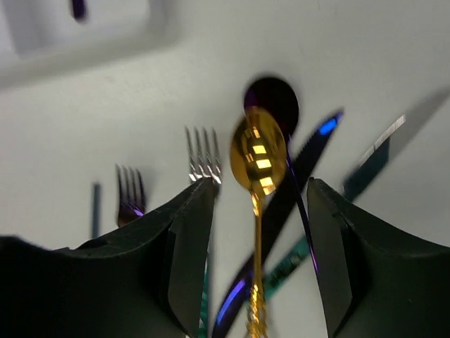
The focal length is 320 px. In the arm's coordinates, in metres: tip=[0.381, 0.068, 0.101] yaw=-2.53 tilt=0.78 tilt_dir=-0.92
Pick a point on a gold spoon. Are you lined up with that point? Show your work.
Gold spoon: at (258, 150)
Spot straight below the gripper: (265, 164)
Error right in the image ≈ -0.005 m
Error up in the image ≈ 0.010 m
Image right, in the arm's axes = (cos(yaw), sin(yaw)) = (cos(-2.53), sin(-2.53)) = (-0.819, -0.574)
Image up, in the arm's axes = (-sin(yaw), cos(yaw)) = (0.574, -0.819)
Move = error right × image right + error up × image up = -0.005 × (-0.819, -0.574) + 0.010 × (0.574, -0.819) = (0.010, -0.005) m
New position = tip + move = (0.381, 0.068) + (0.010, -0.005) = (0.391, 0.063) m
Length of the move = √(0.010² + (-0.005)²) = 0.011 m
Lined up (within 0.02 m)? 0.011 < 0.02, so yes
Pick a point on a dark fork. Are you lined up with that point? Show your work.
Dark fork: at (129, 191)
Spot straight below the gripper: (265, 164)
Error right in the image ≈ -0.108 m
Error up in the image ≈ -0.025 m
Image right, in the arm's axes = (cos(yaw), sin(yaw)) = (cos(-2.53), sin(-2.53)) = (-0.819, -0.574)
Image up, in the arm's axes = (-sin(yaw), cos(yaw)) = (0.574, -0.819)
Move = error right × image right + error up × image up = -0.108 × (-0.819, -0.574) + (-0.025) × (0.574, -0.819) = (0.074, 0.082) m
New position = tip + move = (0.381, 0.068) + (0.074, 0.082) = (0.455, 0.150) m
Length of the move = √(0.074² + 0.082²) = 0.110 m
Lined up (within 0.02 m)? 0.110 ≥ 0.02, so no
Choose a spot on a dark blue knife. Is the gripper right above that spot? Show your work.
Dark blue knife: at (307, 150)
Spot straight below the gripper: (265, 164)
Error right in the image ≈ 0.029 m
Error up in the image ≈ 0.007 m
Image right, in the arm's axes = (cos(yaw), sin(yaw)) = (cos(-2.53), sin(-2.53)) = (-0.819, -0.574)
Image up, in the arm's axes = (-sin(yaw), cos(yaw)) = (0.574, -0.819)
Move = error right × image right + error up × image up = 0.029 × (-0.819, -0.574) + 0.007 × (0.574, -0.819) = (-0.020, -0.022) m
New position = tip + move = (0.381, 0.068) + (-0.020, -0.022) = (0.361, 0.046) m
Length of the move = √((-0.020)² + (-0.022)²) = 0.030 m
Lined up (within 0.02 m)? 0.030 ≥ 0.02, so no
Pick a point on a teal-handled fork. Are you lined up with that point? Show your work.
Teal-handled fork: at (200, 154)
Spot straight below the gripper: (265, 164)
Error right in the image ≈ -0.051 m
Error up in the image ≈ 0.004 m
Image right, in the arm's axes = (cos(yaw), sin(yaw)) = (cos(-2.53), sin(-2.53)) = (-0.819, -0.574)
Image up, in the arm's axes = (-sin(yaw), cos(yaw)) = (0.574, -0.819)
Move = error right × image right + error up × image up = -0.051 × (-0.819, -0.574) + 0.004 × (0.574, -0.819) = (0.044, 0.026) m
New position = tip + move = (0.381, 0.068) + (0.044, 0.026) = (0.425, 0.094) m
Length of the move = √(0.044² + 0.026²) = 0.051 m
Lined up (within 0.02 m)? 0.051 ≥ 0.02, so no
